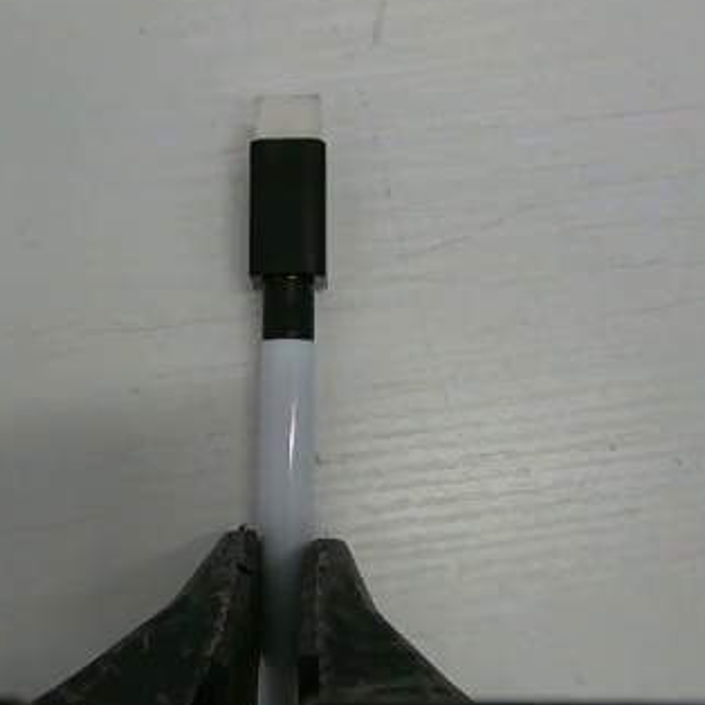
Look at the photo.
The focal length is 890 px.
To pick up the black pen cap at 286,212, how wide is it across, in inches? Something like 0.5 in.
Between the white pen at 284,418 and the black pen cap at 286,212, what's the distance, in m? I'd say 0.034 m.
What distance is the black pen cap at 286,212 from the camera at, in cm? Somewhere near 13.9 cm.
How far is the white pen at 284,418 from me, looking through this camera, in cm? That's 14.9 cm.
